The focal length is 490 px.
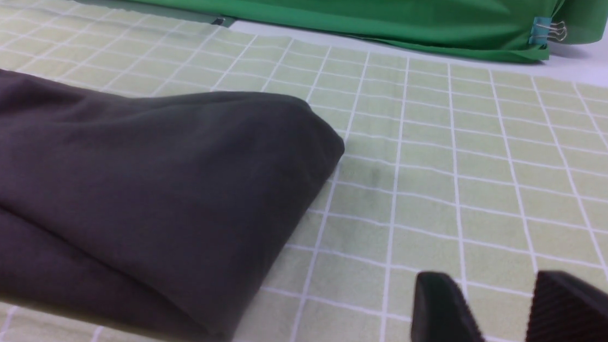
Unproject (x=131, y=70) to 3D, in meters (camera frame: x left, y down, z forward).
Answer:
(0.180, -0.106, 0.526)

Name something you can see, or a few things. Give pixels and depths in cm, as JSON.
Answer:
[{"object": "folded long-sleeved shirt", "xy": [120, 190], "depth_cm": 28.6}]

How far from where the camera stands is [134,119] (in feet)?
1.134

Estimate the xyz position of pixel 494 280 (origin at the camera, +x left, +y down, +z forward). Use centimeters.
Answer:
(-12.1, 6.9, 31.2)

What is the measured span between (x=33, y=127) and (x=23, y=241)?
0.091m

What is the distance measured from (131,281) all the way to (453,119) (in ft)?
1.125

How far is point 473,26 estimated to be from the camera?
0.637 metres

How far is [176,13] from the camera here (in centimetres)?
66.9

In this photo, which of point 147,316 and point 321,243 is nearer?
point 147,316

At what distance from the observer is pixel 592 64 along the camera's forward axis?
62.1cm

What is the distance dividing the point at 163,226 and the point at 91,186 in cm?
5.4

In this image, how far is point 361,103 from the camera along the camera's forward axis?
1.644 ft

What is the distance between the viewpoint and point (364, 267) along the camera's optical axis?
313 millimetres

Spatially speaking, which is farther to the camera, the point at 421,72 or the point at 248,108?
the point at 421,72

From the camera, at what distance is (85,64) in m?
0.530

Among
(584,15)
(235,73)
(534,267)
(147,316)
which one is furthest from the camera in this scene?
(584,15)

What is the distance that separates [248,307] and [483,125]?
30.9 centimetres

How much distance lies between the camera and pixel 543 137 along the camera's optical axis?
462mm
